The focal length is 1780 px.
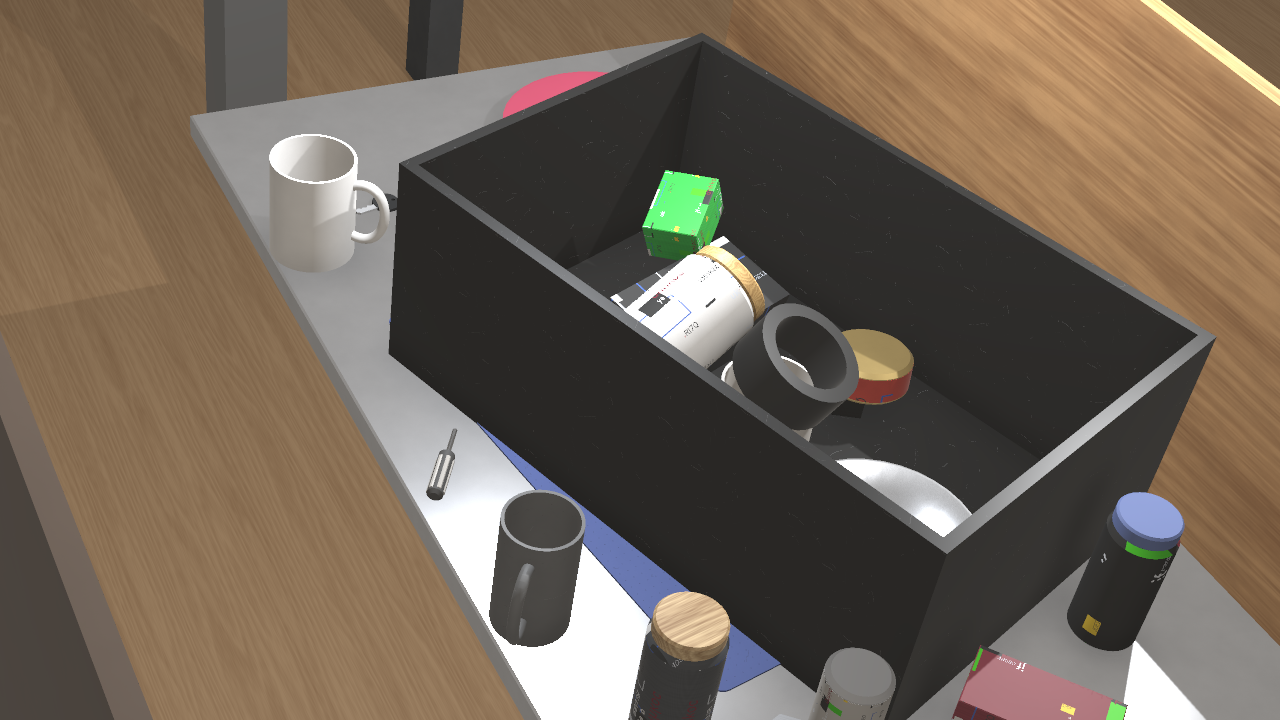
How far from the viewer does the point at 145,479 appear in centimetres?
259.1

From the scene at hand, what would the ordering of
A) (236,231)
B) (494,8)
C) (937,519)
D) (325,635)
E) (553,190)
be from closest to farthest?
(937,519)
(553,190)
(325,635)
(236,231)
(494,8)

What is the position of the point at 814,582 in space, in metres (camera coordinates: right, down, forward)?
(0.137, 0.174, 1.391)

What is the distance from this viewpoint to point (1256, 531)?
5.373 feet

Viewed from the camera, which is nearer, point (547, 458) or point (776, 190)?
point (547, 458)

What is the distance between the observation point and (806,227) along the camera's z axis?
179.1cm

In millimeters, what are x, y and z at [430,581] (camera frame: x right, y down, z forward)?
(-297, 314, 2515)

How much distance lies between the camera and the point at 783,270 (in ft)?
6.033

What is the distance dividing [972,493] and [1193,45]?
44.9cm

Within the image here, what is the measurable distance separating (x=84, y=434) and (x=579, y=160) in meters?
1.227

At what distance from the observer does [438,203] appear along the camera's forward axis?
1.537m

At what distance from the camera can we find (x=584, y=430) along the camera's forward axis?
1.523 metres

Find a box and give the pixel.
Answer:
(682,215)

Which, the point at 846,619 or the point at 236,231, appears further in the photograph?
the point at 236,231

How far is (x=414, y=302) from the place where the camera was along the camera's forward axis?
1.627 m

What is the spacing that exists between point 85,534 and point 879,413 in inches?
50.72

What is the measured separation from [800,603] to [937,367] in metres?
0.413

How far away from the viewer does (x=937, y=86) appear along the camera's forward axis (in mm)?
1913
